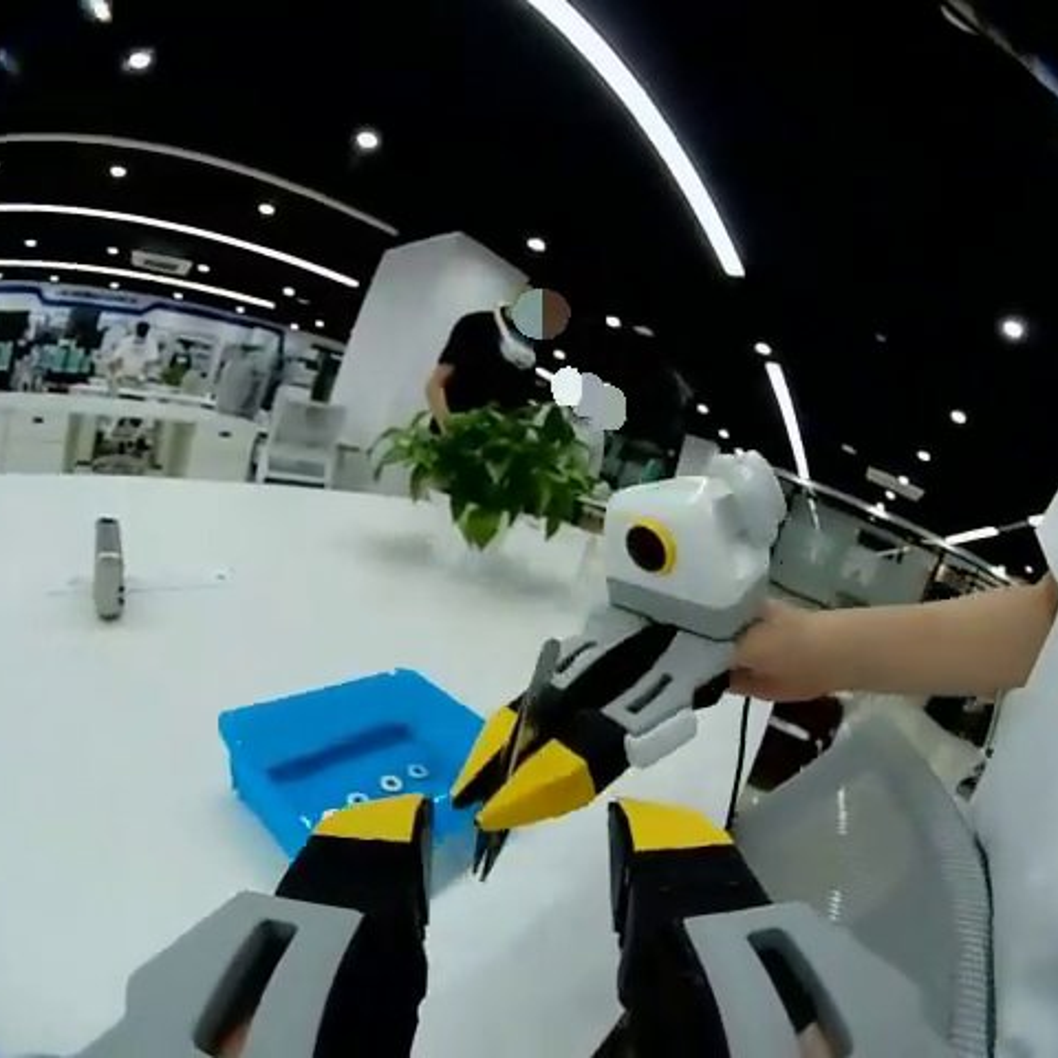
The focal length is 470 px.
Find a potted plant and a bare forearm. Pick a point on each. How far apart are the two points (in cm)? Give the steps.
Potted plant: pixel (503, 463), depth ≈ 71.1 cm
Bare forearm: pixel (920, 638), depth ≈ 20.1 cm
Offset in the image plane ≈ 34.2 cm
Depth offset = 71.1 − 20.1 = 51.0 cm
Total distance = √(offset in the image plane² + depth offset²) = √(34.2² + 51.0²) = 61.4 cm
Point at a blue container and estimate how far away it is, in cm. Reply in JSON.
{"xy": [375, 737], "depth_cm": 33.1}
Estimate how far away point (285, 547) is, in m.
0.66
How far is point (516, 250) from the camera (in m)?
3.06
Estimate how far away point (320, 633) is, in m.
0.46
